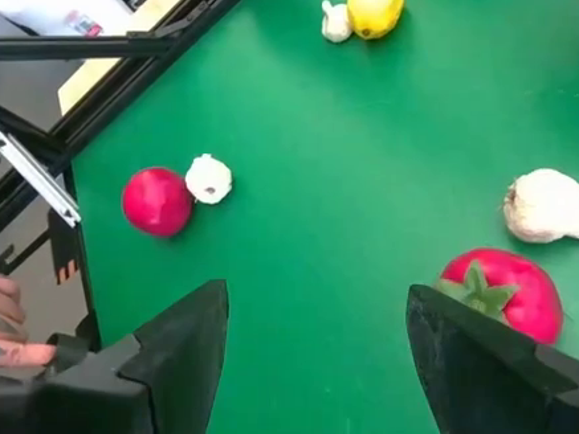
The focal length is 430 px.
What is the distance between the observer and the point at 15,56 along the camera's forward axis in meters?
0.486

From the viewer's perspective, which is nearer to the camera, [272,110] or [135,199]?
[135,199]

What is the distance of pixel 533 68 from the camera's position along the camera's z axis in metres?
0.325

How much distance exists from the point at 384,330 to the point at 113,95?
48.9 centimetres

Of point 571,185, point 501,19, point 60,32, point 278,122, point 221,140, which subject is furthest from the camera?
point 60,32

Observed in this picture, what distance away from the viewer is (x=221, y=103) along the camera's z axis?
489mm

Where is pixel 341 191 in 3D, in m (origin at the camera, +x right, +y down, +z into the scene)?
(0.044, -0.022, 0.369)

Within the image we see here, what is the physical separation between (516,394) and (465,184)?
0.901 feet

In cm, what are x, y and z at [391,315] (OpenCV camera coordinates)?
(7.3, 7.1, 31.0)

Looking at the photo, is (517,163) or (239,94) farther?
(239,94)

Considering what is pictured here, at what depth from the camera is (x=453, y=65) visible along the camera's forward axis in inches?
14.15

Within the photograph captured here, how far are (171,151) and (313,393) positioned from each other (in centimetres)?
32.1

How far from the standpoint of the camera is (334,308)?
333 millimetres

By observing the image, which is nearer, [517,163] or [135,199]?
[517,163]

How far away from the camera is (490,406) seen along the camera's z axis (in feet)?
0.236

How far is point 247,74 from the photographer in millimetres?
485

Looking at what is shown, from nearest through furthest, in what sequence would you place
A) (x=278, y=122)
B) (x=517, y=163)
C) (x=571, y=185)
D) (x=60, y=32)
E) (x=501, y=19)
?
(x=571, y=185) < (x=517, y=163) < (x=501, y=19) < (x=278, y=122) < (x=60, y=32)

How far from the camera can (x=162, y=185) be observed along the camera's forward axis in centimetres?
41.1

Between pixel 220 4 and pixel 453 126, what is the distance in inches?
13.90

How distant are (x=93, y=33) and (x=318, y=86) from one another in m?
2.037

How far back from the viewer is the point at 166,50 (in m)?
0.555

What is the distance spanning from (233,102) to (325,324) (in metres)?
0.273

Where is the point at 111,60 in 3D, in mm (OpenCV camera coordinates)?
(-276, -243, 661)
